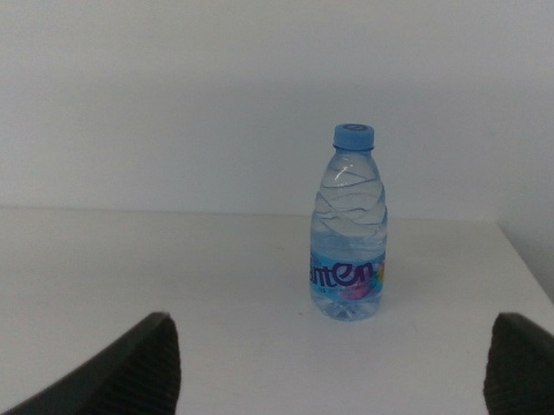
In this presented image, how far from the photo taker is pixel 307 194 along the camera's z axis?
67.1 cm

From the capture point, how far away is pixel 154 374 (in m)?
0.103

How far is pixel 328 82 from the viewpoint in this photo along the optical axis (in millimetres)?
614

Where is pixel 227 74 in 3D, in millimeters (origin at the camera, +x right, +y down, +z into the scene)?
(-57, -157, 621)

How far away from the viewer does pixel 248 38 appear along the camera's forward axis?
60.2 cm

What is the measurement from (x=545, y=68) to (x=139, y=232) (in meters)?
0.511

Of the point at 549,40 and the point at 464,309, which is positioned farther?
the point at 549,40

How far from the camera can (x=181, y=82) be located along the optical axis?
63.0 centimetres

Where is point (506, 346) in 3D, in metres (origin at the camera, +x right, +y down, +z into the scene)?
(0.047, 0.029, 0.105)

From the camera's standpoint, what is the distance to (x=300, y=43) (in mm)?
599

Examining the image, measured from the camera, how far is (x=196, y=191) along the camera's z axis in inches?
26.91

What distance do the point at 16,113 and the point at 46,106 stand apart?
0.132ft

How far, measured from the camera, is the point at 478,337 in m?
0.437

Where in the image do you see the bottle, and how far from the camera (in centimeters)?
(346, 231), 43.0 centimeters

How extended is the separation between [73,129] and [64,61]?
8.2cm

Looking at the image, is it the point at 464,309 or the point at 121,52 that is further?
the point at 121,52

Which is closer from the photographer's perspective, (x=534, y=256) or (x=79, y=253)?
(x=79, y=253)

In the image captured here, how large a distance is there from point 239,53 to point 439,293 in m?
0.348
